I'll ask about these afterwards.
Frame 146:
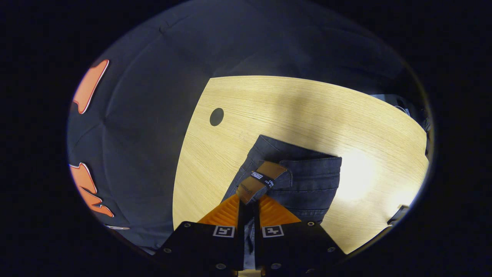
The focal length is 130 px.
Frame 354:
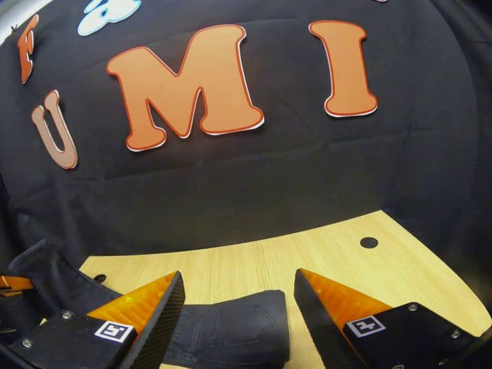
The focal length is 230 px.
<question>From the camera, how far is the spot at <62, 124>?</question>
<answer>From the viewpoint of this photo, the spot at <62, 124> is 498 mm away.</answer>
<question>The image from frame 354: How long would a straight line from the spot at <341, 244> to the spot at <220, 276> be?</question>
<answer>The distance of the spot at <341, 244> from the spot at <220, 276> is about 352 mm.</answer>
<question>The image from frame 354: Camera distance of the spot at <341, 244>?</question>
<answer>The distance between the lens and the spot at <341, 244> is 569 mm.</answer>
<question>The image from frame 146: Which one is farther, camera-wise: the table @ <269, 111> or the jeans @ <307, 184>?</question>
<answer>From the camera's viewpoint, the farther of the table @ <269, 111> and the jeans @ <307, 184> is the table.</answer>
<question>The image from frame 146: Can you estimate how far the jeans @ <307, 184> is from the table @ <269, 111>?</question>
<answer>The estimated distance from the jeans @ <307, 184> to the table @ <269, 111> is 177 mm.</answer>
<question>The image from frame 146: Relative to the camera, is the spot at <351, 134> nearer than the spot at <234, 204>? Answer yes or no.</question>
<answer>No</answer>
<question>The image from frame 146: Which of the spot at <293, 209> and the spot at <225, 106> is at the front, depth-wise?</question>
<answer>Between the spot at <293, 209> and the spot at <225, 106>, the one that comes first in depth is the spot at <293, 209>.</answer>
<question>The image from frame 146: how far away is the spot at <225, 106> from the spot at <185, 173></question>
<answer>distance from the spot at <185, 173> to the spot at <225, 106> is roughly 289 mm</answer>
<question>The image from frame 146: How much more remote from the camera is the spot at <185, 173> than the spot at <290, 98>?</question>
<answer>The spot at <185, 173> is more remote from the camera than the spot at <290, 98> by 151 mm.</answer>
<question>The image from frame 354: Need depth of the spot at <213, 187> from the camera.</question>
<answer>The camera is separated from the spot at <213, 187> by 599 mm.</answer>
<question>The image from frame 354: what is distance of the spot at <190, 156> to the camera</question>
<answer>The depth of the spot at <190, 156> is 552 mm.</answer>
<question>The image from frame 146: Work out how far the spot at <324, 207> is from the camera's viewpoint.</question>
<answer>From the look of it, the spot at <324, 207> is 145 mm from the camera.</answer>
